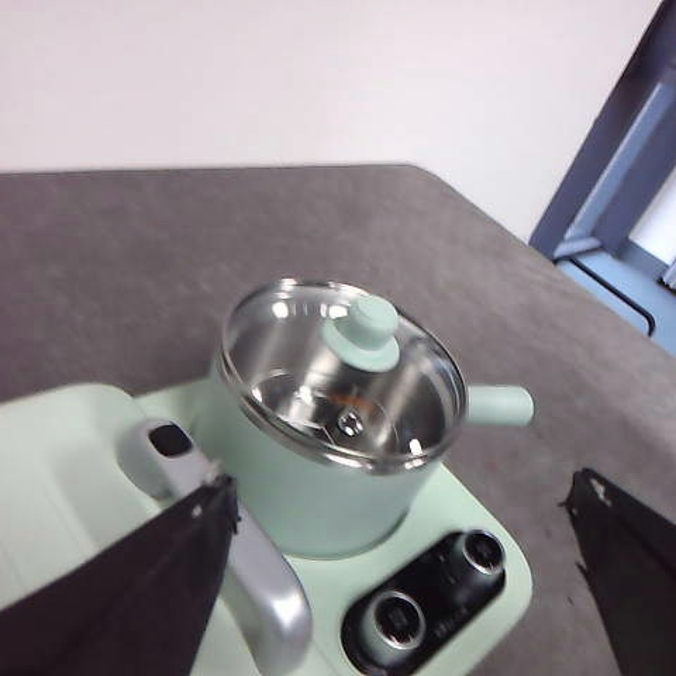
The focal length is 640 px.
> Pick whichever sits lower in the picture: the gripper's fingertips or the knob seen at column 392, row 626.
In the picture, the knob seen at column 392, row 626 appears lower than the gripper's fingertips.
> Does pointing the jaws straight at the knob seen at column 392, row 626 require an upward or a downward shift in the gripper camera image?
The gripper should go down.
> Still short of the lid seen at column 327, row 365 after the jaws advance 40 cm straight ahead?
no
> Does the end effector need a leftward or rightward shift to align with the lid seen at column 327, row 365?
The answer is left.
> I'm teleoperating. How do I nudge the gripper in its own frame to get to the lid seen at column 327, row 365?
Measured from the fingertips in the gripper's own frame, the lid seen at column 327, row 365 lies 4.7 cm to the left, 7.7 cm down and 24.5 cm forward.
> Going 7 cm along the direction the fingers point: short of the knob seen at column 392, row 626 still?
yes
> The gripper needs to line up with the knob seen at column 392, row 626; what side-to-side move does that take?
For the knob seen at column 392, row 626: 0.8 cm to the left.
